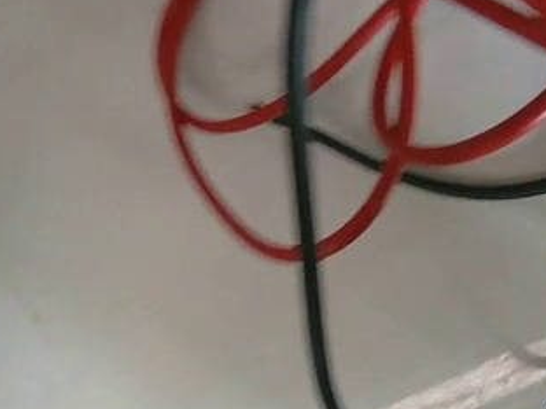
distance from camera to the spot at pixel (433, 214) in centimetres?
15.6 centimeters.

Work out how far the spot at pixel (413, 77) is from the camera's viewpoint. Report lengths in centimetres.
14.9 centimeters.

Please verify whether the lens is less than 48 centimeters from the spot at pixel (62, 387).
Yes.

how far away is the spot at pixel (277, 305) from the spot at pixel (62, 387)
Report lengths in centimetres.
8.5 centimeters.

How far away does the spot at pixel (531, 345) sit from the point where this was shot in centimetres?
15.5 centimeters.

